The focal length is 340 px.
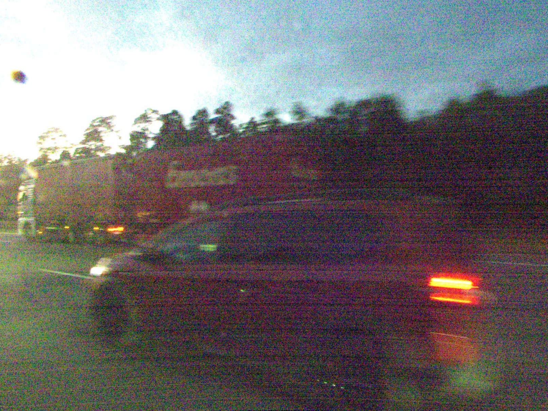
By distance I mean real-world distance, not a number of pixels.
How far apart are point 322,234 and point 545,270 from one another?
30.1 feet

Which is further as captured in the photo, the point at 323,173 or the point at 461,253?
the point at 323,173

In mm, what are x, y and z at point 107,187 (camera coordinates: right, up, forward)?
(-7544, 797, 15249)

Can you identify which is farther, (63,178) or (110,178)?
(63,178)

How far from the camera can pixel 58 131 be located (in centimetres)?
7640

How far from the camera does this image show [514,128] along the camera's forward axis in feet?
123

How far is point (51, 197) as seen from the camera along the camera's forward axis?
704 inches

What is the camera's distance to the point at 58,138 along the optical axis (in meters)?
72.5

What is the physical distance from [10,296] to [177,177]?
730 centimetres

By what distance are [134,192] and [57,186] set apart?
6.20 metres

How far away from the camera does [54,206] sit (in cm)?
1773

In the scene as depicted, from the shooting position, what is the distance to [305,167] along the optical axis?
393 inches

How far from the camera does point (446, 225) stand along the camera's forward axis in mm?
2222

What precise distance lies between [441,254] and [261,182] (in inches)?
344

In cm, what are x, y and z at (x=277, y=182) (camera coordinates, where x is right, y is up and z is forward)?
(10, 70, 1047)

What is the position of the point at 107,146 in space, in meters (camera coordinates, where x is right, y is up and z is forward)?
(-34.23, 11.60, 69.41)

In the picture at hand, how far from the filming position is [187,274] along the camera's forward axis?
3.14 meters

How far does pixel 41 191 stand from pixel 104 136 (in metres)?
57.7

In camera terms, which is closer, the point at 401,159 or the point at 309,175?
the point at 309,175

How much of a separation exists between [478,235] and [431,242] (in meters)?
0.27

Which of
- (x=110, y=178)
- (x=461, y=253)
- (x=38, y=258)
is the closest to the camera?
(x=461, y=253)

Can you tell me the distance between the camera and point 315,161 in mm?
10105

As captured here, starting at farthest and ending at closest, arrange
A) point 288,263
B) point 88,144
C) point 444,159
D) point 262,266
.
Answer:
point 88,144 > point 444,159 > point 262,266 > point 288,263
